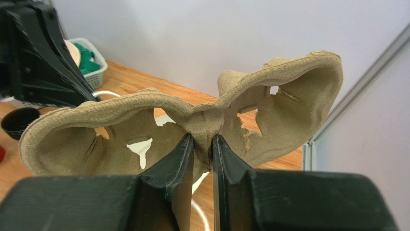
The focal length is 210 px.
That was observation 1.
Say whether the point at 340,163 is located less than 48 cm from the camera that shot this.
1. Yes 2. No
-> 2
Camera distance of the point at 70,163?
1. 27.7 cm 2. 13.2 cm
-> 2
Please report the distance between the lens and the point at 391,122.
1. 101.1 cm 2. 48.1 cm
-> 2
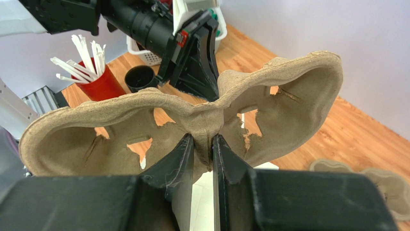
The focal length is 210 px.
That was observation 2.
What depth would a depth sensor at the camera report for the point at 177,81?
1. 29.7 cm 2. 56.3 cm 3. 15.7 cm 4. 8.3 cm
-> 1
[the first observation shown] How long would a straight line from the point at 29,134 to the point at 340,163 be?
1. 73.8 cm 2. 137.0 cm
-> 1
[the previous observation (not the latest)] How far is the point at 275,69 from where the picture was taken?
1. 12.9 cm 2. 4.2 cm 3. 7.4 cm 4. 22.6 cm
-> 1
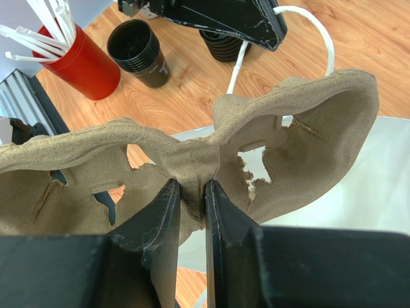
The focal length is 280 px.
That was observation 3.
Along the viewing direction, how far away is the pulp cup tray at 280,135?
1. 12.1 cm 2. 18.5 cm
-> 2
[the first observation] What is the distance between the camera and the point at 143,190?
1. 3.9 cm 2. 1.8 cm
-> 1
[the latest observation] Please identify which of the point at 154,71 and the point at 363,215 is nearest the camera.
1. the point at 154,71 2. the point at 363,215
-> 2
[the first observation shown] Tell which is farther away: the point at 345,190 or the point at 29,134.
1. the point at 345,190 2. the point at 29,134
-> 2
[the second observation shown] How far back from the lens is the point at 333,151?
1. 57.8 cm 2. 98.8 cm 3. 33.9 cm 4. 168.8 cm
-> 1
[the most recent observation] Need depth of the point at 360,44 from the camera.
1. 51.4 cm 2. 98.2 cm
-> 1
